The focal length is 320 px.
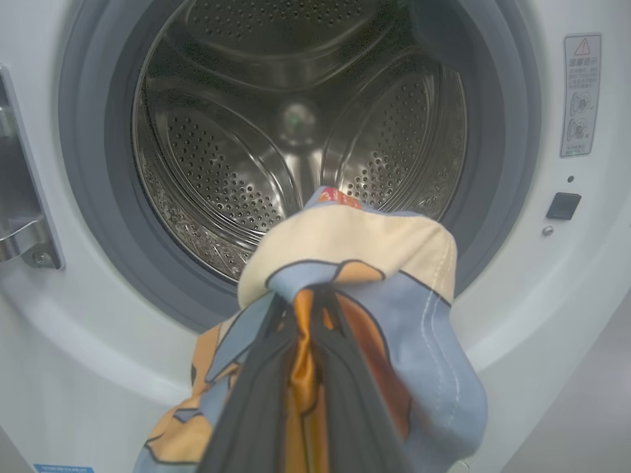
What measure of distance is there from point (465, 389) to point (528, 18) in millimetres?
227

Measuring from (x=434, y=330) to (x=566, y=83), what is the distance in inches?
8.43

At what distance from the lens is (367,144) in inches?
22.70

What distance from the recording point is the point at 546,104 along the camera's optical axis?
227 mm

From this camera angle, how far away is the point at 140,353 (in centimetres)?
29.2

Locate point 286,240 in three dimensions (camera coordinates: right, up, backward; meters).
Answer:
(-0.009, -0.002, -0.101)

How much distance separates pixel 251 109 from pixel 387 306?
0.504 meters

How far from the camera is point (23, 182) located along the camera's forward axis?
0.214 metres

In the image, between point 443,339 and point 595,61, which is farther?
point 595,61

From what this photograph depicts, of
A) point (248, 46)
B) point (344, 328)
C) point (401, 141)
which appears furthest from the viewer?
point (401, 141)

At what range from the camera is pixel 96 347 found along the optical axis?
279 millimetres

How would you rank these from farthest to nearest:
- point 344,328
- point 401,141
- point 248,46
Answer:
1. point 401,141
2. point 248,46
3. point 344,328

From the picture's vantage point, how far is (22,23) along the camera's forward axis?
17.9cm

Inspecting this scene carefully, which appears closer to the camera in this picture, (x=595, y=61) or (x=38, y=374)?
(x=595, y=61)

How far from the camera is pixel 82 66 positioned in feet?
0.627

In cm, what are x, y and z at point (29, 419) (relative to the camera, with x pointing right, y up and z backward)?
(-28.2, -18.0, -29.6)

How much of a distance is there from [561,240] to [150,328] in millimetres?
368

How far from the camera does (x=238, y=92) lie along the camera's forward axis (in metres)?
0.529

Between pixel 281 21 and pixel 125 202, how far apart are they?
0.393 metres

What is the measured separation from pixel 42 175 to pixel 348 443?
0.859 ft

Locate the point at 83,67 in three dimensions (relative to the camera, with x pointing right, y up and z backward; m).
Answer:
(-0.138, 0.100, -0.191)

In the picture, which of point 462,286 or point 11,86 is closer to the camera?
point 11,86

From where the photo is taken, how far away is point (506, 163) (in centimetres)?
24.1
